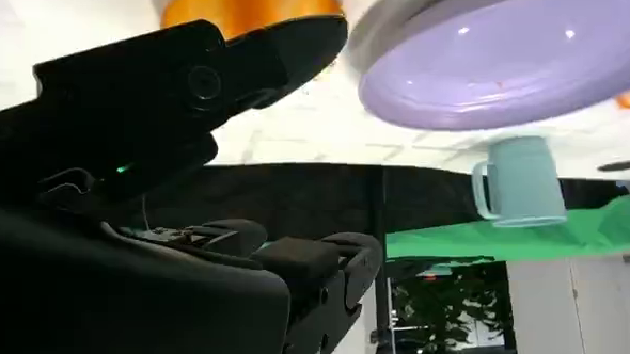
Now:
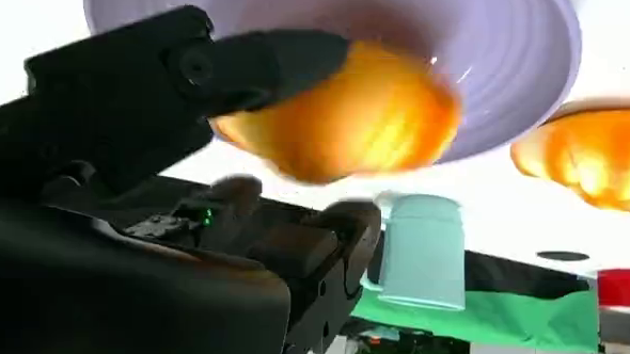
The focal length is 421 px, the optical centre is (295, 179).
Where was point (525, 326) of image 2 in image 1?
[579, 235]
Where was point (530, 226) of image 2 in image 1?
[598, 146]
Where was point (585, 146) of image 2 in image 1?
out of view
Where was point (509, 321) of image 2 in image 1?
[566, 233]
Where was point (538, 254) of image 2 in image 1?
[599, 168]
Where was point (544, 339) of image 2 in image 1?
[597, 244]
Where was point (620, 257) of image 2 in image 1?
out of view
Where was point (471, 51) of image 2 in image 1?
[601, 35]
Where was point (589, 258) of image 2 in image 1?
out of view
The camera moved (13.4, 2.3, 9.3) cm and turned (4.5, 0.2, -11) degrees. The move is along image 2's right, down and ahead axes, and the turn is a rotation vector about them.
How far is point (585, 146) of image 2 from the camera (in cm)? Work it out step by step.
Match in image 1: out of view, so can't triangulate
Estimated depth ≈ 20.5 cm
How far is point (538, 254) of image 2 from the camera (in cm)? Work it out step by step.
Match in image 1: (599, 168)
Lens distortion: small
Corrected for the turn = (599, 168) rotated by (-4.5, -0.2, 11) degrees = (592, 259)
Shift in x = 592 - 538 = 54 px
Pixels from centre = 592 - 295 = 297 px
Depth = (focal length · move right - pixels from centre · move ahead) / shift = (421 · 13.4 - 297 · 9.3) / 54 = (5641.4 - 2762.1) / 54 = 2879.3 / 54 = 53.3 cm
